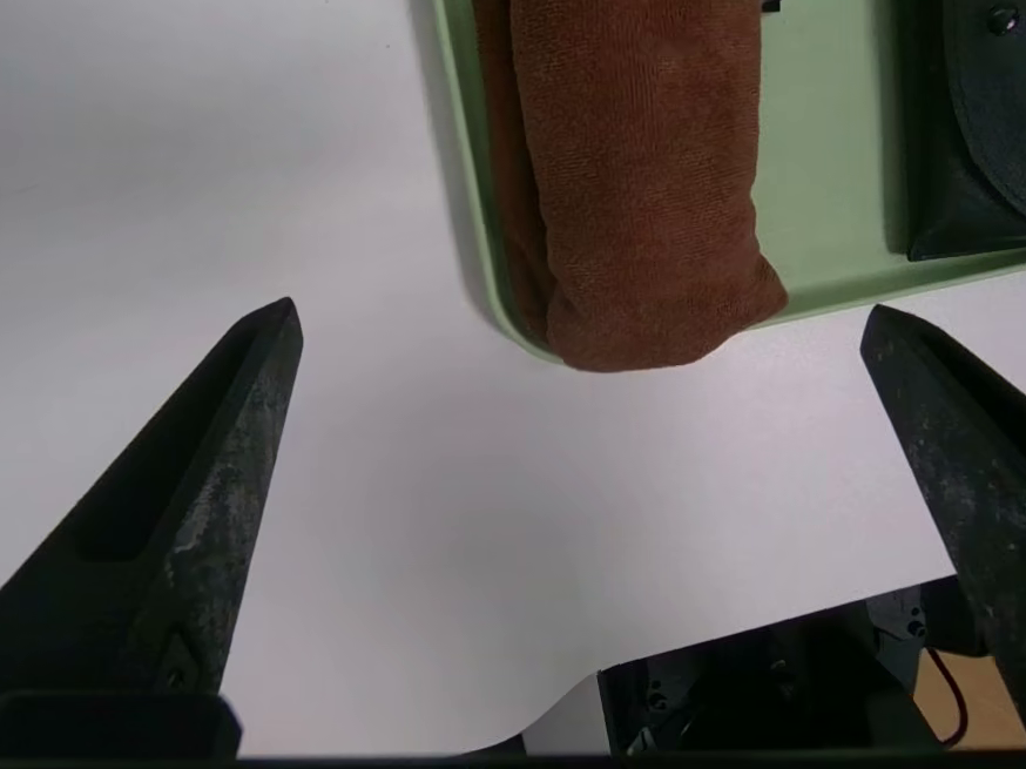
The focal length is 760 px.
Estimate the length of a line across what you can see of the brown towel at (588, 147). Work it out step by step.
Real size ~ 8.3 cm
Edges: (491, 154), (758, 135)
Apparent size = sqrt((758 - 491)**2 + (154 - 135)**2) = 268 px
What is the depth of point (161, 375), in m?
0.263
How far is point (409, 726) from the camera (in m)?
0.315
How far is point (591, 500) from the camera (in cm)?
30.3
